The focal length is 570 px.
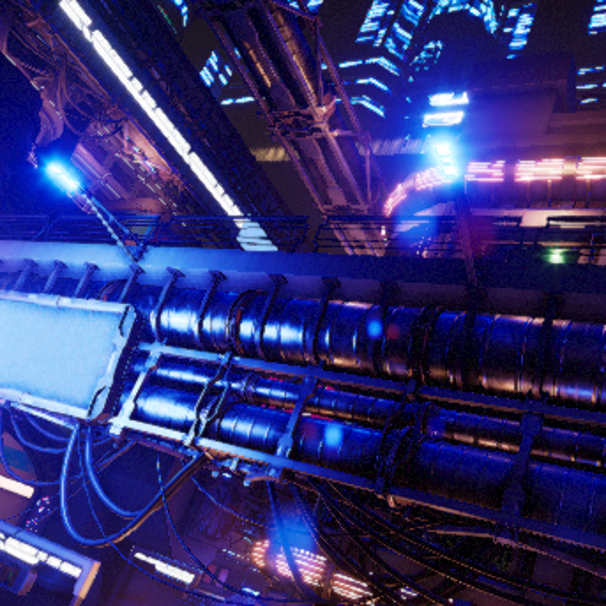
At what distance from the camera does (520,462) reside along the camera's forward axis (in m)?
9.65

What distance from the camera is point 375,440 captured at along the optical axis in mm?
11593

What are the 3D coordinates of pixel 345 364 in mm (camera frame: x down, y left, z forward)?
(1467, -1013, 12795)

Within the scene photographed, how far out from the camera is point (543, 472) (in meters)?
9.72

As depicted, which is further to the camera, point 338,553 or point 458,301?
point 458,301

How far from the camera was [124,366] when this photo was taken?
14734 mm

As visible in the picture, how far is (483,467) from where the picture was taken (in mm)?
10205

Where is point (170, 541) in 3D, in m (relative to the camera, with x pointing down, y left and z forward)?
(14.54, 7.91, 33.52)

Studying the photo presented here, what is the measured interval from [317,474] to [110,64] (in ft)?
162

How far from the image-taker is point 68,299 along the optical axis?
1654 cm

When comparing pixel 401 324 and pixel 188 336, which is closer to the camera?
pixel 401 324

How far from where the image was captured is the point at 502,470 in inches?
394

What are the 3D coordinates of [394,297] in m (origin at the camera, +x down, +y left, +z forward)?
(-0.06, -2.18, 13.07)

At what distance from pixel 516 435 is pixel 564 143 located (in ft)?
45.9

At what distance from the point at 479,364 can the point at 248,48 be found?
592 inches

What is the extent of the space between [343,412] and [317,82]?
1334 centimetres

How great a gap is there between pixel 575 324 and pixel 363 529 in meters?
5.74

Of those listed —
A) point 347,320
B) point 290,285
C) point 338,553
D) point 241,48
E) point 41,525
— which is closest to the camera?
point 338,553

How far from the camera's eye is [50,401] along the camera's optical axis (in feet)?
50.0

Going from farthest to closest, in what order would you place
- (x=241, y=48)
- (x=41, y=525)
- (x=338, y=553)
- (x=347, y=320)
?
(x=41, y=525) > (x=241, y=48) > (x=347, y=320) > (x=338, y=553)

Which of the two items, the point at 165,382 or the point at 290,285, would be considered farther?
the point at 165,382

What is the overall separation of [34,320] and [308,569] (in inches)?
414

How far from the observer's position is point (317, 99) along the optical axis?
21897 millimetres
